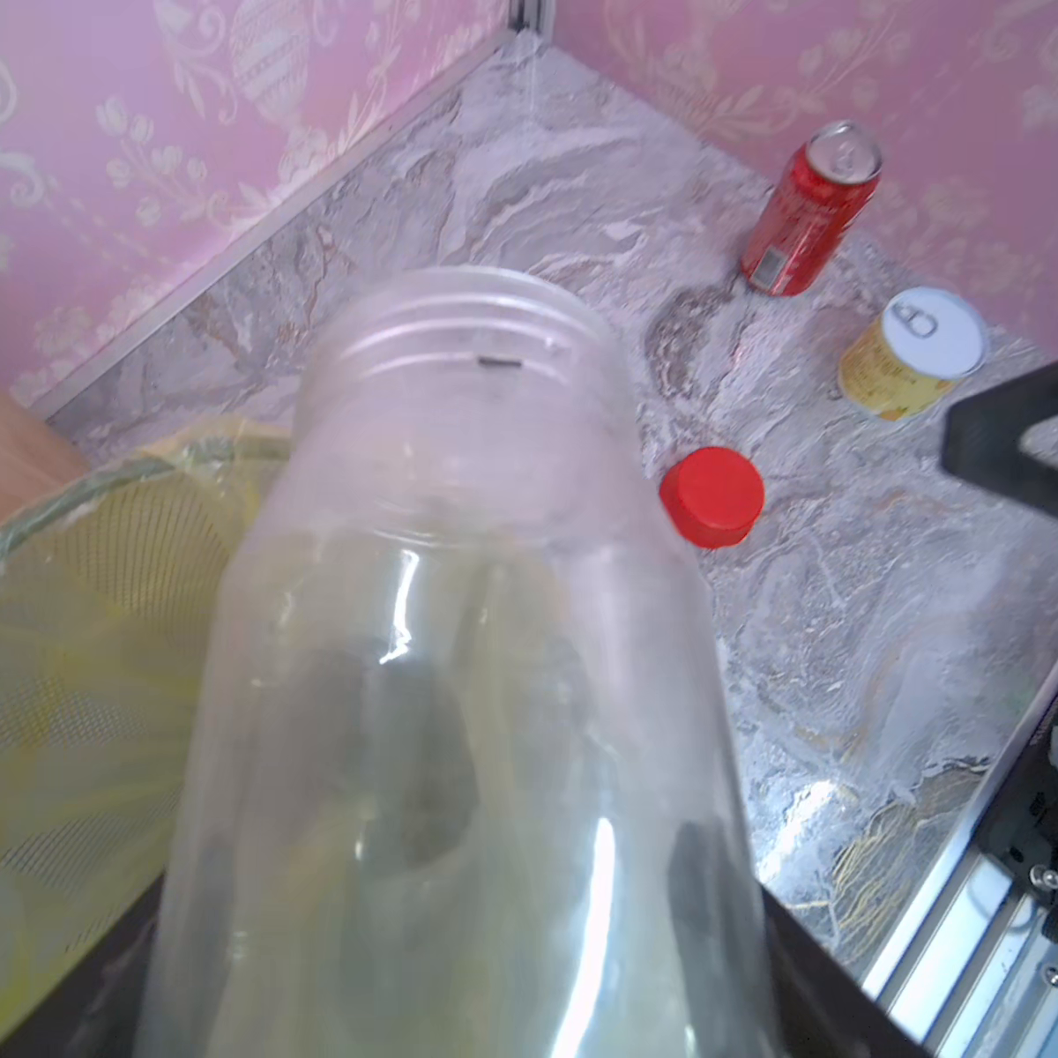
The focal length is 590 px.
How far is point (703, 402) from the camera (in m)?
0.501
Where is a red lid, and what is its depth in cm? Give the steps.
Position in the image: (714, 487)
Opposite edges: (688, 456), (742, 538)
Size in the image = √((742 − 688)² + (538 − 456)²) = 98 px
Actual size ≈ 6.9 cm
Distance from the camera = focal length × actual size / size in the image = 590 × 6.9 / 98 = 41.5 cm
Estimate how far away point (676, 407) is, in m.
0.500
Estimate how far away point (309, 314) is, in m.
0.547
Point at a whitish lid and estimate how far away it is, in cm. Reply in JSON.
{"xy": [931, 324], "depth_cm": 44.5}
